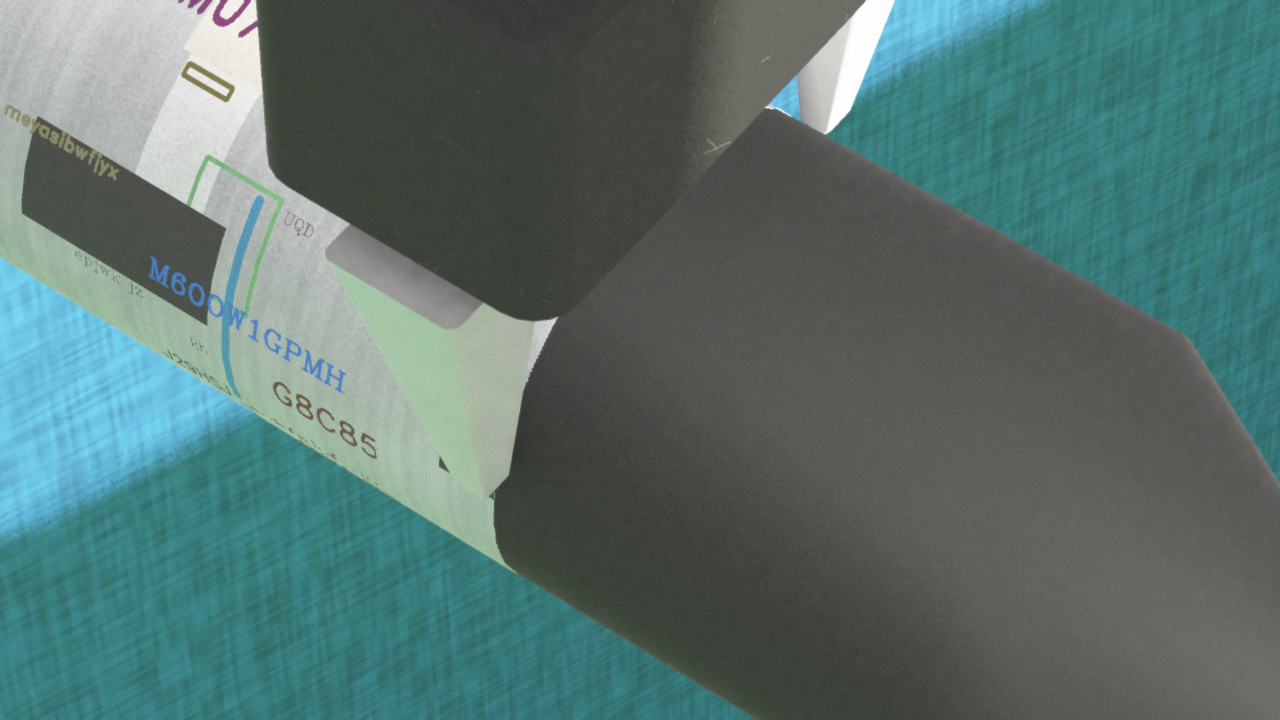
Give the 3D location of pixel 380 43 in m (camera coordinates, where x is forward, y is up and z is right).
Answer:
(0.641, 0.043, -0.035)

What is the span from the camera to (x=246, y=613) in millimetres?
1428

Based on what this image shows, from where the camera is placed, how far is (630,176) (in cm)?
66.2

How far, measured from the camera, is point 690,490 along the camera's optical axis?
0.73 m

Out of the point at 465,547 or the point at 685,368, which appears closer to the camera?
the point at 685,368

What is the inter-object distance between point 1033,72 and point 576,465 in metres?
0.77

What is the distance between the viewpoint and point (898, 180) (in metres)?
0.76

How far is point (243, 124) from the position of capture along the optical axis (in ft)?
2.50

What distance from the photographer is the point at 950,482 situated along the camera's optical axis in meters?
0.72

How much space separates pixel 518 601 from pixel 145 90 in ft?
2.48

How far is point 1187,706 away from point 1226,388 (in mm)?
991

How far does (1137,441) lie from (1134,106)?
2.716ft

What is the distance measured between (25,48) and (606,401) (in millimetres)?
119

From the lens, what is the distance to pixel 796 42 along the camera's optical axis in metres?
0.69

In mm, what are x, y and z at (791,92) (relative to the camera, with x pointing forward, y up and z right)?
(1421, 80, 45)

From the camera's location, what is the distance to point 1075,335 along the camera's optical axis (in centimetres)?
73.1

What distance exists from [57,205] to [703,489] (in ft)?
0.42

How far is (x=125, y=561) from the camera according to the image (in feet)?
4.51

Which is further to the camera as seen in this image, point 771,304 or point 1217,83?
point 1217,83

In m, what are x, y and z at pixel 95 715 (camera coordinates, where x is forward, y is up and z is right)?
(1.416, -0.106, -0.163)
